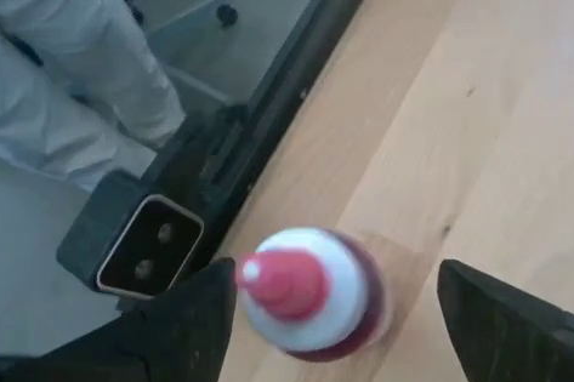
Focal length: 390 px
Input: Can you estimate how wide the red cap actually is?
A: 0.002 m
B: 0.005 m
C: 0.010 m
D: 0.021 m
Output: D
Input: i need the depth for the red cap
A: 0.304 m
B: 0.088 m
C: 0.048 m
D: 0.164 m
Output: B
